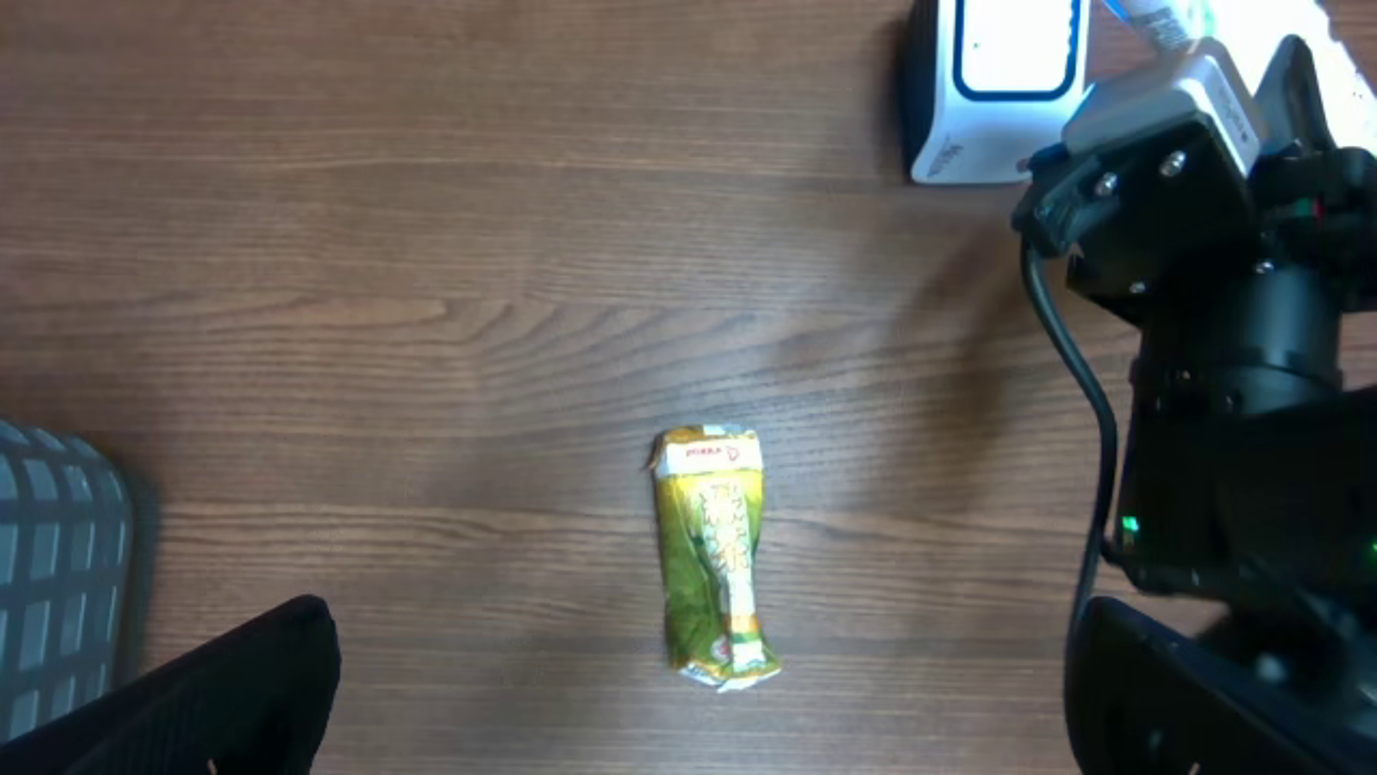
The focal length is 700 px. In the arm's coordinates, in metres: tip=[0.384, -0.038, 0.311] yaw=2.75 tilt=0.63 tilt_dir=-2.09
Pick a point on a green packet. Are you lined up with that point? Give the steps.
Green packet: at (711, 470)
Spot straight below the gripper: (640, 538)
Error right in the picture: about 0.035 m
Error up in the picture: about 0.037 m
Picture right, in the arm's axes = (cos(yaw), sin(yaw)) = (cos(2.75), sin(2.75)) = (-0.924, 0.382)
Picture up, in the arm's axes = (-sin(yaw), cos(yaw)) = (-0.382, -0.924)
Move = error right * picture right + error up * picture up = 0.035 * (-0.924, 0.382) + 0.037 * (-0.382, -0.924) = (-0.046, -0.021) m
Goal = tip + move = (0.384, -0.038) + (-0.046, -0.021) = (0.338, -0.059) m
Length of the move = sqrt((-0.046)^2 + (-0.021)^2) = 0.051 m
Lined up (within 0.02 m)? 0.051 >= 0.02, so no
